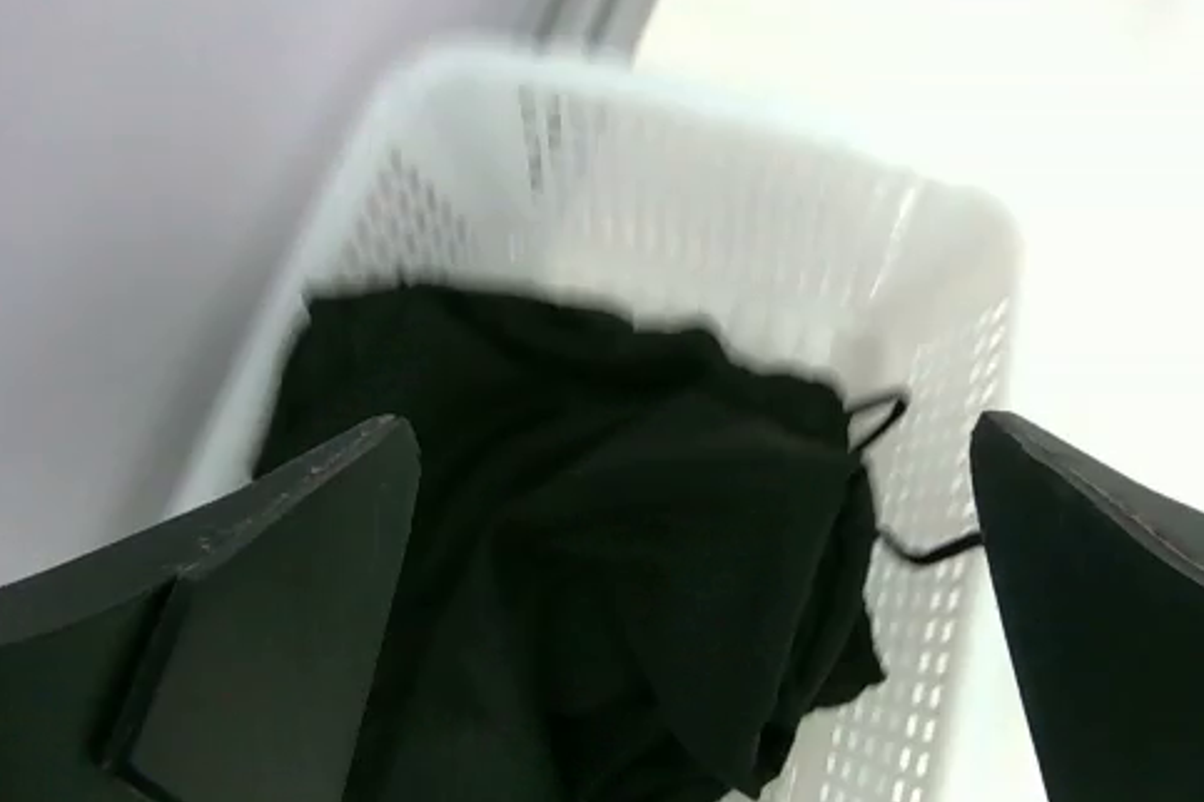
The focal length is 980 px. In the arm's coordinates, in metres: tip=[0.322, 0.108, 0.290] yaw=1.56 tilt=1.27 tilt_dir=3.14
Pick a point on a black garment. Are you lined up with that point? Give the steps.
Black garment: at (629, 606)
Spot straight below the gripper: (702, 560)
Gap right in the picture ≈ -0.021 m
Gap up in the picture ≈ -0.010 m
Picture right, in the arm's axes = (cos(yaw), sin(yaw)) = (cos(1.56), sin(1.56)) = (0.011, 1.000)
Picture up, in the arm's axes = (-sin(yaw), cos(yaw)) = (-1.000, 0.011)
Move = gap right · picture right + gap up · picture up = -0.021 · (0.011, 1.000) + (-0.010) · (-1.000, 0.011) = (0.010, -0.021) m
New position = tip + move = (0.322, 0.108) + (0.010, -0.021) = (0.332, 0.087) m
Length of the move = √(0.010² + (-0.021)²) = 0.023 m
Lined up (within 0.02 m)? 0.023 ≥ 0.02, so no
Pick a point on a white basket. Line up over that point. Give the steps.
White basket: at (589, 178)
Spot straight below the gripper: (702, 560)
Gap right in the picture ≈ -0.050 m
Gap up in the picture ≈ 0.175 m
Picture right, in the arm's axes = (cos(yaw), sin(yaw)) = (cos(1.56), sin(1.56)) = (0.011, 1.000)
Picture up, in the arm's axes = (-sin(yaw), cos(yaw)) = (-1.000, 0.011)
Move = gap right · picture right + gap up · picture up = -0.050 · (0.011, 1.000) + 0.175 · (-1.000, 0.011) = (-0.176, -0.048) m
New position = tip + move = (0.322, 0.108) + (-0.176, -0.048) = (0.146, 0.060) m
Length of the move = √((-0.176)² + (-0.048)²) = 0.182 m
Lined up to begin with (within 0.02 m)? 0.182 ≥ 0.02, so no
